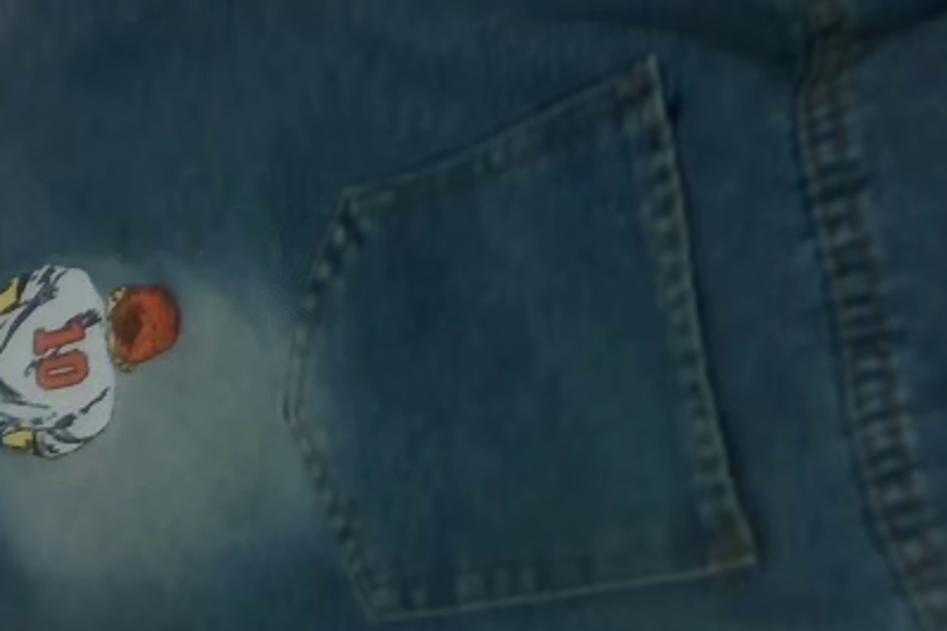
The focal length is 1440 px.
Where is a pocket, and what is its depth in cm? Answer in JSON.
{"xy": [525, 345], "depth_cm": 34.4}
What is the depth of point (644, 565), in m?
0.32
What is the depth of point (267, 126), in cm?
38.4
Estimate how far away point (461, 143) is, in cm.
35.3
